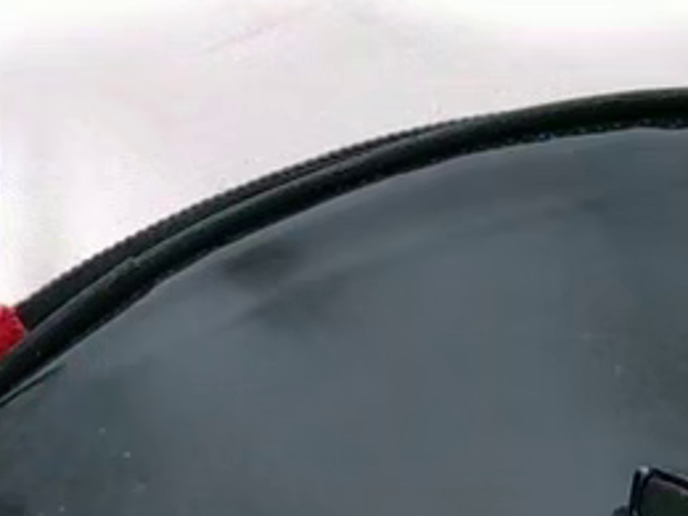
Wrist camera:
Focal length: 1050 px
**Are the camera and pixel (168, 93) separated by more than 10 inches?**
No

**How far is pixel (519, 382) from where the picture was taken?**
4.7 inches

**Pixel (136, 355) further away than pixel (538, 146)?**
No

